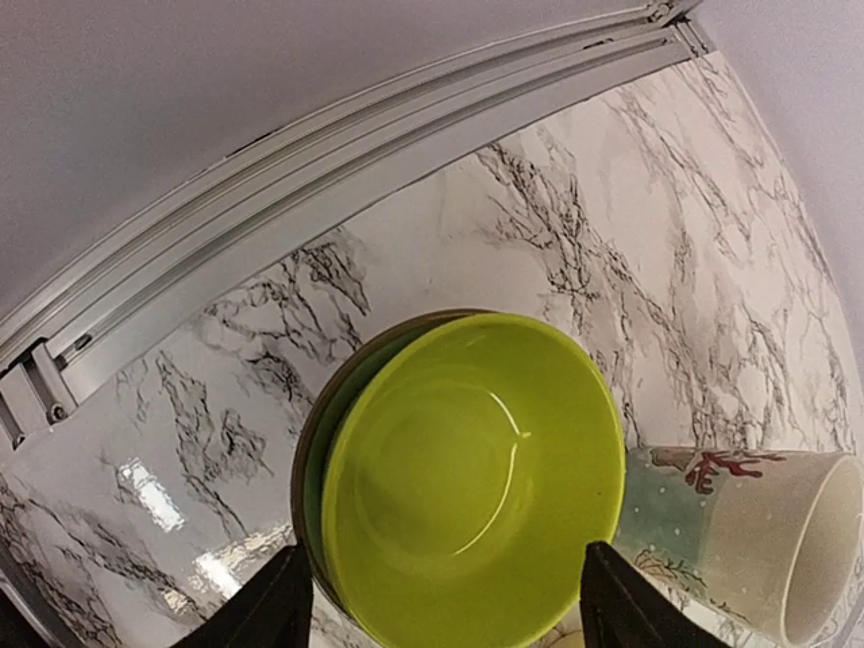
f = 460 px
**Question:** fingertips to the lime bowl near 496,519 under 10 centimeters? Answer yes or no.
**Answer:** Yes

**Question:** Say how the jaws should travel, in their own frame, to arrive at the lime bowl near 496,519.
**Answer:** 2.1 centimeters right, then 4.9 centimeters down, then 6.0 centimeters forward

